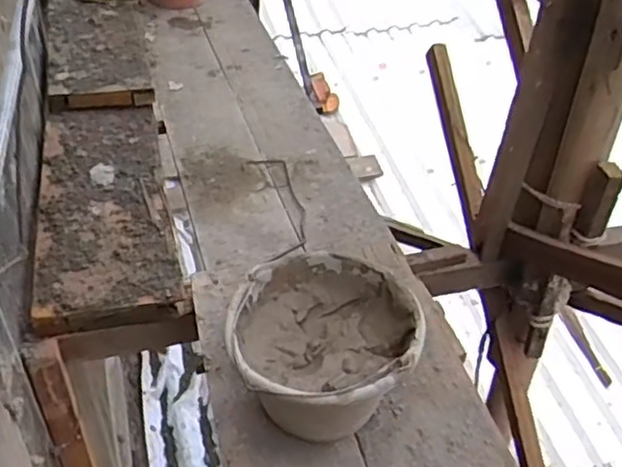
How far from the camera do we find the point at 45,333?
3.593 ft

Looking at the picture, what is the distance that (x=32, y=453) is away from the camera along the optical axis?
106.6cm

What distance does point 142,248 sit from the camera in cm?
123.5

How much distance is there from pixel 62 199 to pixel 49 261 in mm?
192

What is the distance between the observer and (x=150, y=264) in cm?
119.9

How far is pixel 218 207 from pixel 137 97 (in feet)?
1.451

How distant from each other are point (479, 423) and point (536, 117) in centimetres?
52.5

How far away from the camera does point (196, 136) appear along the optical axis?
155.0 cm

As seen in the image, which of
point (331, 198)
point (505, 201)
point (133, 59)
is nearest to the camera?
point (505, 201)

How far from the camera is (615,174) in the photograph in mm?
1064

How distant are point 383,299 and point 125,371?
82.60 inches

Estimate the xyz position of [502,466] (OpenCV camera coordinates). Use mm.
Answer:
(256, 312, 880)

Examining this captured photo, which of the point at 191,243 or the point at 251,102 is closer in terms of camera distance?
the point at 191,243

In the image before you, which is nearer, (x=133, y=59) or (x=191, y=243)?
(x=191, y=243)

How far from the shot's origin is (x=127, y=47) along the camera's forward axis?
1.800 m

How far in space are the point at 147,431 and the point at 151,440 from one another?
0.047m

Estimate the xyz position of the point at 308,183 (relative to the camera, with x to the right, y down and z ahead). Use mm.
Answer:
(-5, -107, 1421)

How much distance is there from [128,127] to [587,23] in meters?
1.032

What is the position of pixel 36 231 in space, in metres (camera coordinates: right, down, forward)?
(-0.522, -0.004, 1.249)

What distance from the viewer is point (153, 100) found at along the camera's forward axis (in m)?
1.630

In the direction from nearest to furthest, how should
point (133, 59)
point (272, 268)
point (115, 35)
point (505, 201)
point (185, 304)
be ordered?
point (272, 268), point (185, 304), point (505, 201), point (133, 59), point (115, 35)

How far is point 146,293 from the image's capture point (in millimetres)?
1128

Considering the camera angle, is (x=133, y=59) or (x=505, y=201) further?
(x=133, y=59)
